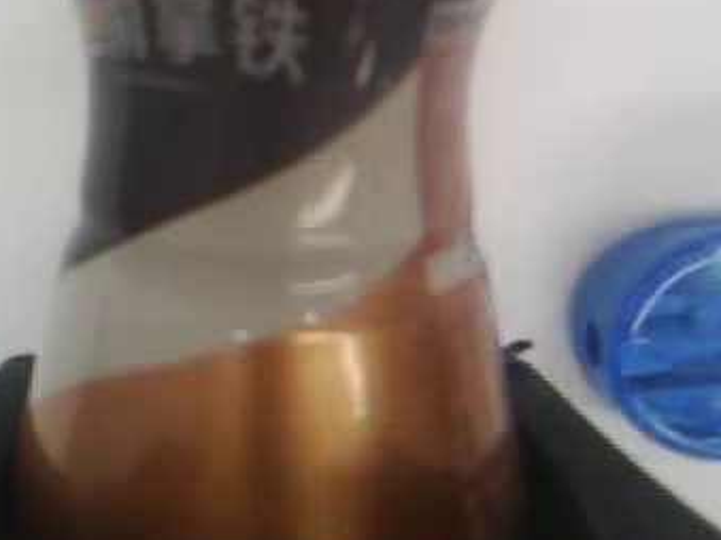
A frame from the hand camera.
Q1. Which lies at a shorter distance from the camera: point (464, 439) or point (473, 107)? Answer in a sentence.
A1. Between point (464, 439) and point (473, 107), the one closer to the camera is point (464, 439).

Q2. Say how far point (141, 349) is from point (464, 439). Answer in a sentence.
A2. The segment joining point (141, 349) and point (464, 439) has a length of 2.9 cm.

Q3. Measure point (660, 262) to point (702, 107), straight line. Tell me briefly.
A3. Between point (660, 262) and point (702, 107), the distance is 3.1 cm.

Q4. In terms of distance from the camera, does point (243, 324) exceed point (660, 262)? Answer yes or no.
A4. no

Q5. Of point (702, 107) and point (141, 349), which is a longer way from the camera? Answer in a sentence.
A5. In terms of distance to the camera, between point (702, 107) and point (141, 349) the larger belongs to point (702, 107).

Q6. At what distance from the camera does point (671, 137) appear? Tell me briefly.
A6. Looking through the camera, point (671, 137) is about 18.4 cm away.

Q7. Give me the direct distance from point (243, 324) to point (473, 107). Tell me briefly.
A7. From point (243, 324) to point (473, 107) it is 10.3 cm.

